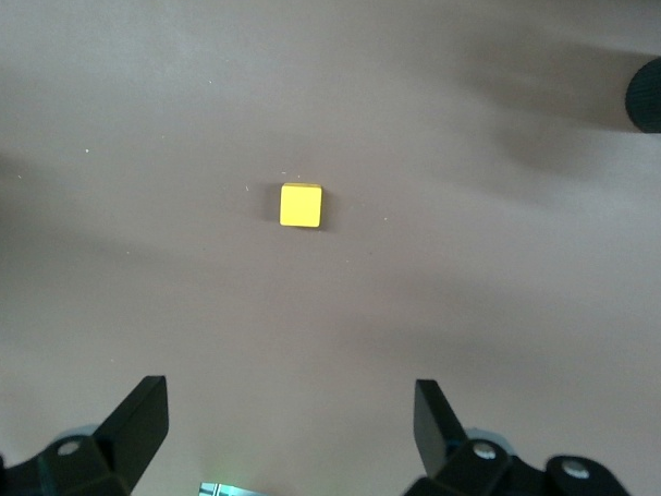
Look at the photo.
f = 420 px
Input: How much up or down, in end-effector terms, separates the jaws' aim from the small bright yellow cube-shaped block at (302, 198)? Measure in mm.
Output: up 63
Input: Along the approach direction, how far must the gripper still advance to reach the small bright yellow cube-shaped block at (302, 198)? Measure in mm.
Output: 369
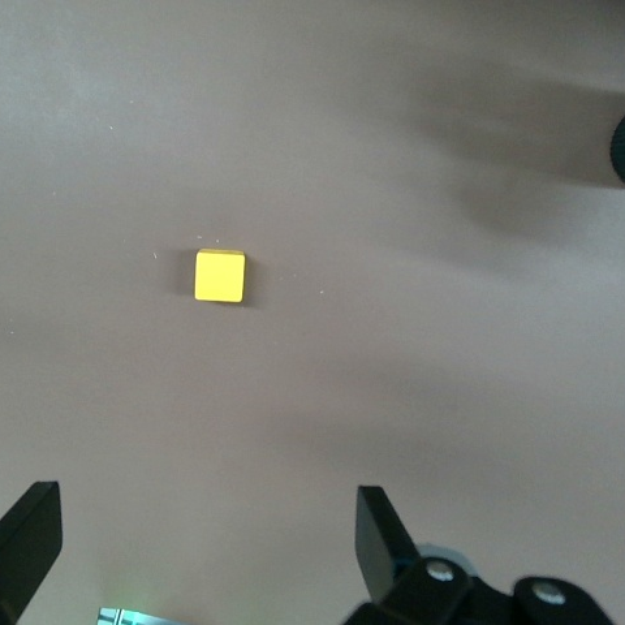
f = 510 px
Input: How much up or down, in end-effector terms, separates the jaws' aim from the small bright yellow cube-shaped block at (219, 270)? Measure in mm.
Output: up 64
Input: Along the approach direction, how far must the gripper still advance to reach the small bright yellow cube-shaped block at (219, 270)? Measure in mm.
Output: 366
